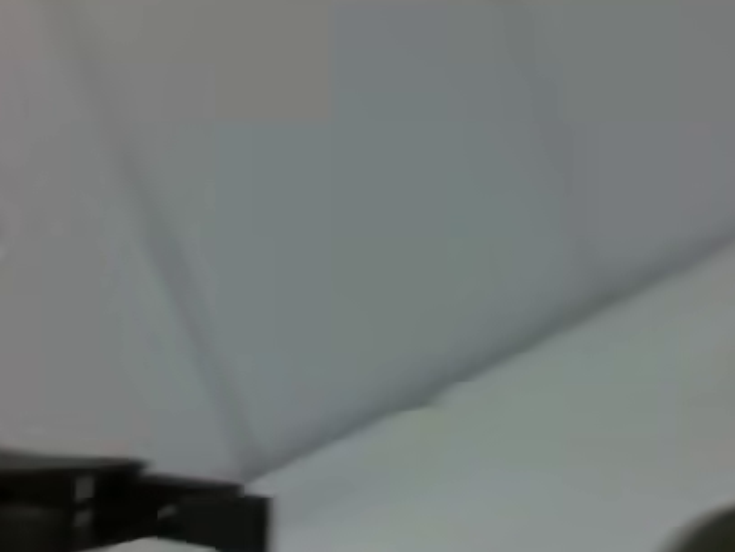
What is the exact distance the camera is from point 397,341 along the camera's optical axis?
38.74 inches

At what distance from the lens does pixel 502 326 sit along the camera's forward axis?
1.030 m

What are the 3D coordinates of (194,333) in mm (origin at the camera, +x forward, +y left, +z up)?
(904, 143, -48)

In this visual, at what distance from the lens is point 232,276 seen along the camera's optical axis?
91.3cm

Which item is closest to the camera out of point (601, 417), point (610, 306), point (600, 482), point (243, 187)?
point (600, 482)

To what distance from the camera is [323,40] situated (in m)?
0.928

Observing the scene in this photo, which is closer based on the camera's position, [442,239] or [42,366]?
[42,366]

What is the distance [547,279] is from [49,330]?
46.3cm

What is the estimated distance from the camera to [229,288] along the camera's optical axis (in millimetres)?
913

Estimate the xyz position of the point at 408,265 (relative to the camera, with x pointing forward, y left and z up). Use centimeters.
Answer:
(98.2, -3.6, 1.0)

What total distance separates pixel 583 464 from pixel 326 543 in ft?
0.587

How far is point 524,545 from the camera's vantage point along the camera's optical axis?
0.635 metres

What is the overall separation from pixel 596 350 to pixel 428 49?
11.76 inches

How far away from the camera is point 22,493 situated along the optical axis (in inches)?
17.13

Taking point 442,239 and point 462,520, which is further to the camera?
point 442,239

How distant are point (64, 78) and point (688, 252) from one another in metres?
0.627

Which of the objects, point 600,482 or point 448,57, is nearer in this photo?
point 600,482

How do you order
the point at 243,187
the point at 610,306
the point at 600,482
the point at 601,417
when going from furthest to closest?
the point at 610,306 > the point at 243,187 > the point at 601,417 > the point at 600,482

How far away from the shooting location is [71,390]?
0.865 meters

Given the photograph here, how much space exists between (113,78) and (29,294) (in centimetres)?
17.9

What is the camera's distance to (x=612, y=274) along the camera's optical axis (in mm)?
1078

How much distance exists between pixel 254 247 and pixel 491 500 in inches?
12.64

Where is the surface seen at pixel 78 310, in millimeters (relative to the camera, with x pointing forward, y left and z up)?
(861, 228, -27)
